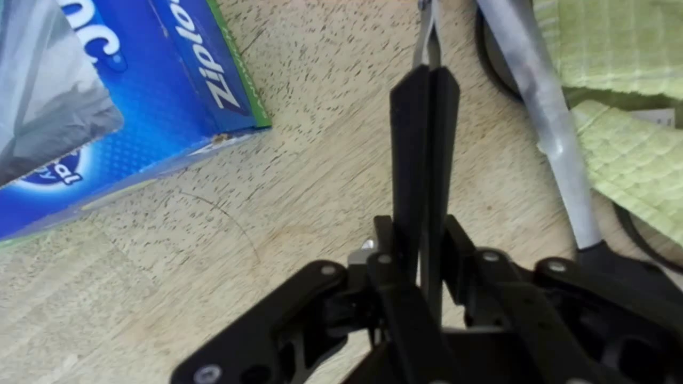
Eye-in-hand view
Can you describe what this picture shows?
A black robotic gripper reaches over a light wood-look surface, its closed fingers at a thin metallic object, with a blue Ziploc box on the left and a grey-shafted utensil and pale green cloth on the right.
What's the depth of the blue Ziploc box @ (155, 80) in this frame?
158 millimeters
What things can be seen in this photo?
A Ziploc box, a green cloth, a utensil with a metallic grey shaft, and a black gripper
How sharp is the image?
Somewhat soft and slightly blurry
